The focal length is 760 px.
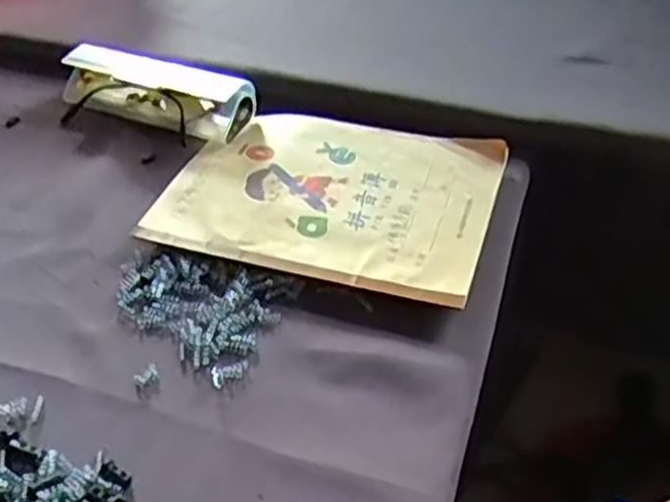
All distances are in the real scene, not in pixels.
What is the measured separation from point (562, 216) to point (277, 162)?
0.236 meters

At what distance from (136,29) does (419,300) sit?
15.22 inches

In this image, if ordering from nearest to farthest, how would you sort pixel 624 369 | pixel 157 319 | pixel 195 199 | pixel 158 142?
1. pixel 157 319
2. pixel 195 199
3. pixel 158 142
4. pixel 624 369

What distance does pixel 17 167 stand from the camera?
54.1cm

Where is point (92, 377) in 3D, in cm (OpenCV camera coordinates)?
(-13.2, 6.9, 41.1)

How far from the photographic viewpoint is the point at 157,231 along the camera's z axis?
473mm

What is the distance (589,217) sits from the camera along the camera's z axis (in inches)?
23.05

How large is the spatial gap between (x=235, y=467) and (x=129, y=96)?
0.321 meters

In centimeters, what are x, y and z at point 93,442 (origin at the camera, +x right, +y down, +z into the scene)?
(-12.2, 9.7, 38.2)

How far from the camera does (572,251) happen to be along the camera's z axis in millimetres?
637

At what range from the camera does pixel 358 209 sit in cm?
47.9

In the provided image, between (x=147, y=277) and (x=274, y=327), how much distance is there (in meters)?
0.087

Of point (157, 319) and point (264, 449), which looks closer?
point (264, 449)

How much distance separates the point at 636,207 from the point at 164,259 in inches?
13.35

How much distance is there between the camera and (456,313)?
1.375 ft

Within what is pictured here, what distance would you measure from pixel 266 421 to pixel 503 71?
393mm

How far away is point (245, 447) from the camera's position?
37.7 cm

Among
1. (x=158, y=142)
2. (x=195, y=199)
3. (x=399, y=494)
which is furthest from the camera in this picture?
(x=158, y=142)

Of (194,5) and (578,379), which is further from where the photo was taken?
(578,379)

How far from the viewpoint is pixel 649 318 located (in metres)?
0.683

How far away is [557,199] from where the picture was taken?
0.577m

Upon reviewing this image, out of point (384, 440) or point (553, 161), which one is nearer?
point (384, 440)

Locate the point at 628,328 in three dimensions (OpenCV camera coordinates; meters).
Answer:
(0.272, 0.072, 0.704)
